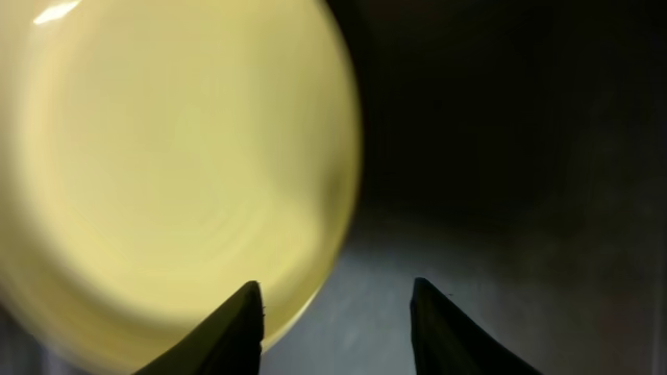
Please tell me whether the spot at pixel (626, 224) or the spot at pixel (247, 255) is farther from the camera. My answer is the spot at pixel (247, 255).
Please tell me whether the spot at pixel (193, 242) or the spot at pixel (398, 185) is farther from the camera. My answer is the spot at pixel (193, 242).
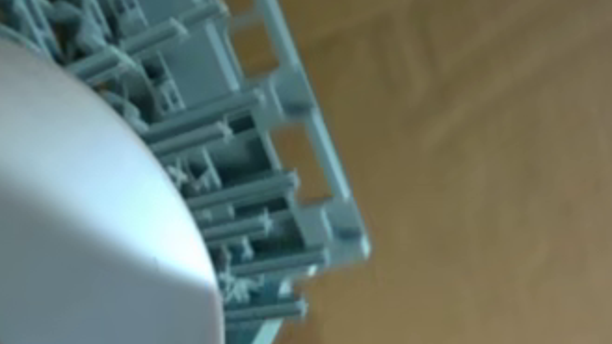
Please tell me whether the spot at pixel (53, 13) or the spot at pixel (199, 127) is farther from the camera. My answer is the spot at pixel (199, 127).
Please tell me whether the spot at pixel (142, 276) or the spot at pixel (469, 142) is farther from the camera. My answer is the spot at pixel (469, 142).
